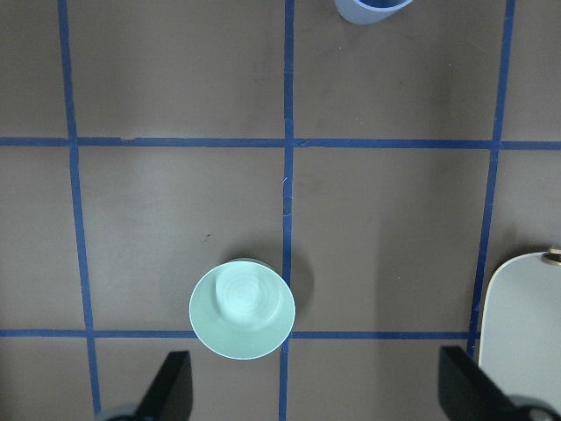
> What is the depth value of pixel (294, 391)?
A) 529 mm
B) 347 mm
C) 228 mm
A
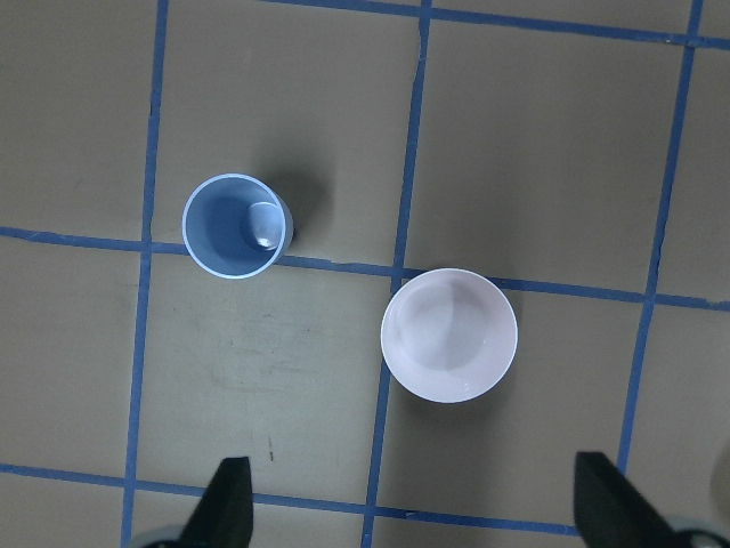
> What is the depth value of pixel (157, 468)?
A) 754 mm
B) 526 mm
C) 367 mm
B
